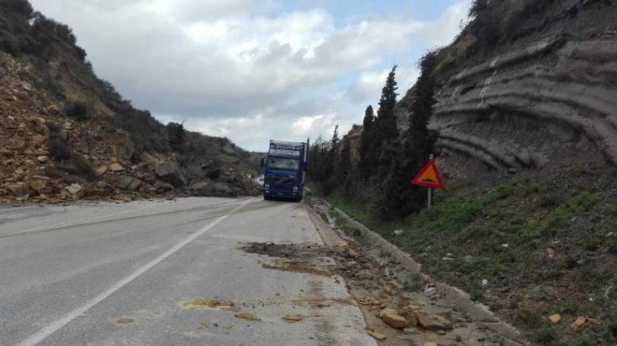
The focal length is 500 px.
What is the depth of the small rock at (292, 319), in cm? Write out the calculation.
Endpoints: (282, 318), (302, 318)
Actual size ~ 24.0 cm
Apparent size = 302 - 282 = 20 px
Depth = focal length * actual size / apparent size = 500 * 24.0 / 20 = 600.0 cm
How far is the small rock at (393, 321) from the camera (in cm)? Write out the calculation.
Endpoints: (382, 315), (408, 326)
Actual size ~ 34.1 cm
Apparent size = sqrt((408 - 382)**2 + (326 - 315)**2) = 28 px
Depth = focal length * actual size / apparent size = 500 * 34.1 / 28 = 608.9 cm
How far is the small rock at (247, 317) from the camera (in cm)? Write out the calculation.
Endpoints: (235, 313), (261, 319)
Actual size ~ 31.5 cm
Apparent size = sqrt((261 - 235)**2 + (319 - 313)**2) = 27 px
Depth = focal length * actual size / apparent size = 500 * 31.5 / 27 = 583.3 cm
